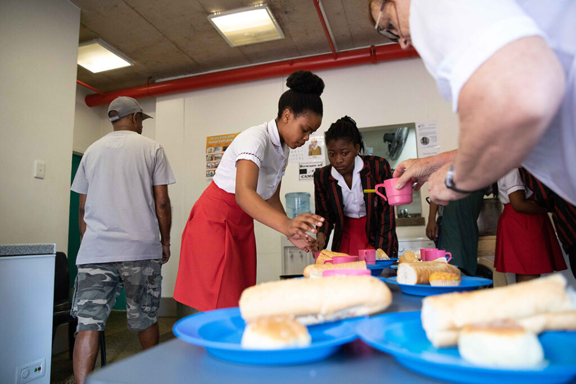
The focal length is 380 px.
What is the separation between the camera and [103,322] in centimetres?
209

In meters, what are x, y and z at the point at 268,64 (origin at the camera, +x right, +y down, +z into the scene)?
(-0.25, -1.59, 4.70)

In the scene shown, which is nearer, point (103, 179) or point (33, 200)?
point (103, 179)

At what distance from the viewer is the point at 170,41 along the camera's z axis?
174 inches

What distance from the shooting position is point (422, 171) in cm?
116

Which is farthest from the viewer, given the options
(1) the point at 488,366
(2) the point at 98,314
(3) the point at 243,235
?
(2) the point at 98,314

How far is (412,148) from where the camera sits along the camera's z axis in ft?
16.4

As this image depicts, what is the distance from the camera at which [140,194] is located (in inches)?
91.8

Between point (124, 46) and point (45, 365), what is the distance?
12.2 ft

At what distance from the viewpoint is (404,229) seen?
416cm

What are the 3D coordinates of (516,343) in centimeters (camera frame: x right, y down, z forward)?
(22, 14, 36)

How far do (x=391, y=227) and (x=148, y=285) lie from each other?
5.00 feet

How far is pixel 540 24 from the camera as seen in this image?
71 cm

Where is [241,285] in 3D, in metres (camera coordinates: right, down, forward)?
(-0.20, 0.41, 1.63)

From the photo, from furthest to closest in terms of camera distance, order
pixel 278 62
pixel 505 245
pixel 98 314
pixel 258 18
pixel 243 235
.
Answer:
pixel 278 62
pixel 258 18
pixel 505 245
pixel 98 314
pixel 243 235

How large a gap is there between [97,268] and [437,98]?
385cm

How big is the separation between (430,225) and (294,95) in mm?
2265

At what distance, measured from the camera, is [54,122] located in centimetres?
319

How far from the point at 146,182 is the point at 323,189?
1168 millimetres

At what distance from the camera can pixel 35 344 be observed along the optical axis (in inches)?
75.0

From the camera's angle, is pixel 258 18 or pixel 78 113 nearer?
pixel 258 18

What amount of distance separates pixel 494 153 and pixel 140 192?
2152mm

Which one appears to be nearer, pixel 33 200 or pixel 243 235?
pixel 243 235
